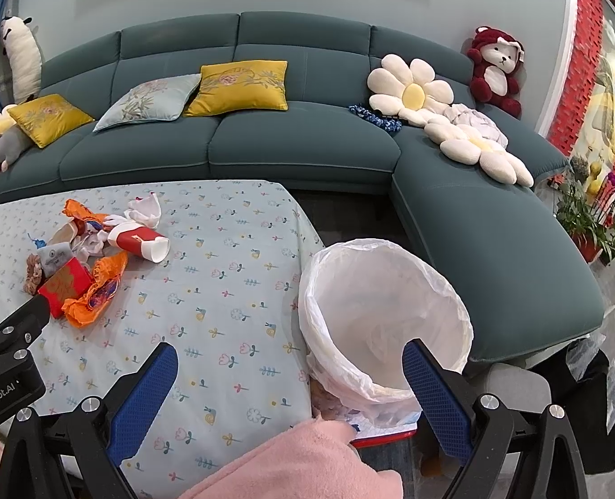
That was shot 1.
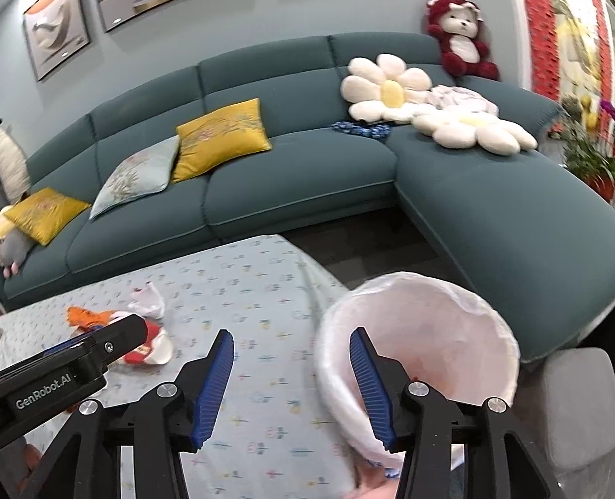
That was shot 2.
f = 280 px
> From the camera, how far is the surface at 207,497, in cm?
Depth: 20.1 centimetres.
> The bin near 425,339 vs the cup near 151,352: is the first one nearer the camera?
no
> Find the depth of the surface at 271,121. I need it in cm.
Depth: 123.4 centimetres.
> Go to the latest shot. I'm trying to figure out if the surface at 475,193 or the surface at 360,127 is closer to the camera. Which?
Looks like the surface at 475,193.
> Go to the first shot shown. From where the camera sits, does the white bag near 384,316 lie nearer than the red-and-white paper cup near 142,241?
no
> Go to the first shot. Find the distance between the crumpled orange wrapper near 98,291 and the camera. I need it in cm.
It's 32.7 centimetres away.
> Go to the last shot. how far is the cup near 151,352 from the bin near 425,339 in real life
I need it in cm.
It's about 43.4 centimetres.
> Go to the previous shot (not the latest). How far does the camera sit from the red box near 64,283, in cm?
Roughly 29.7 centimetres.
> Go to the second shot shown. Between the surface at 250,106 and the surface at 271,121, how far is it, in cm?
I'd say 12.9 centimetres.
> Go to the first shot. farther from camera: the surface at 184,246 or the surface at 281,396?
The surface at 184,246 is the farther one.
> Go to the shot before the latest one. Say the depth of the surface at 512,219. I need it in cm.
Approximately 66.9 centimetres.
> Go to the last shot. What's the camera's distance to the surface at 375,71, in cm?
Looks like 117.3 centimetres.
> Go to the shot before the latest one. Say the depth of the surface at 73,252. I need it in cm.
Looks like 34.9 centimetres.
